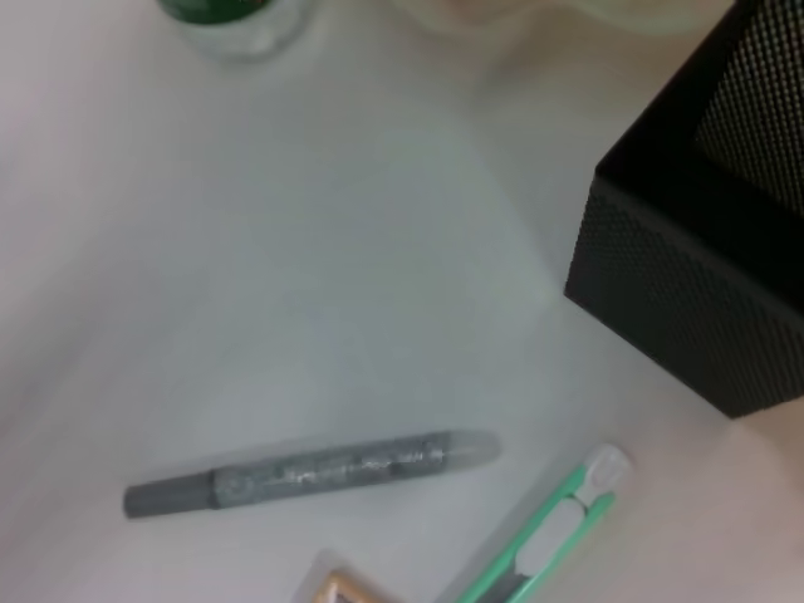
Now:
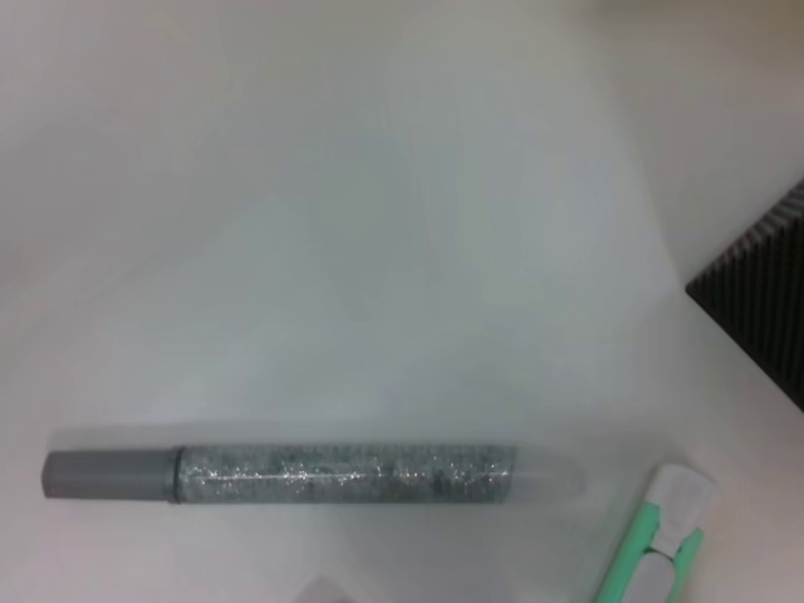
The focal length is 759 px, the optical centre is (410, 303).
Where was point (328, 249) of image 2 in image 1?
[298, 313]
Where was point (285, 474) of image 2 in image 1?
[287, 476]
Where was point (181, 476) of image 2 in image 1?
[216, 489]
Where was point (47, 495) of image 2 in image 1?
[128, 517]
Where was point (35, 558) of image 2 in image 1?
[127, 563]
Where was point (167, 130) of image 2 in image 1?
[175, 249]
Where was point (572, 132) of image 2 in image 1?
[460, 197]
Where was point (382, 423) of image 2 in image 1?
[353, 431]
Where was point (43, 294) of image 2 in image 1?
[107, 379]
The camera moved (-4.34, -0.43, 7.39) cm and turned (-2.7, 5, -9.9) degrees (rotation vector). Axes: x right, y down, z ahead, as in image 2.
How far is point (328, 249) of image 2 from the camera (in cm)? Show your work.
In image 1: (298, 313)
Lens distortion: small
Without the rotation = (298, 313) rotated by (2.7, -5, 9.9) degrees = (232, 252)
Parallax in x = 232 - 328 = -96 px
Pixels from centre = 232 - 410 = -178 px
Depth = (focal length * move right - pixels from centre * move ahead) / parallax = (759 * (-4.34) - (-178) * 7.39) / (-96) = (-3294.06 - (-1315.42)) / (-96) = -1978.64 / (-96) = 20.6 cm
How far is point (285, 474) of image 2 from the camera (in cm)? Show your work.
In image 1: (287, 476)
Lens distortion: small
Without the rotation = (287, 476) rotated by (2.7, -5, 9.9) degrees = (194, 412)
Parallax in x = 194 - 285 = -91 px
Pixels from centre = 194 - 410 = -216 px
Depth = (focal length * move right - pixels from centre * move ahead) / parallax = (759 * (-4.34) - (-216) * 7.39) / (-91) = (-3294.06 - (-1596.24)) / (-91) = -1697.82 / (-91) = 18.7 cm
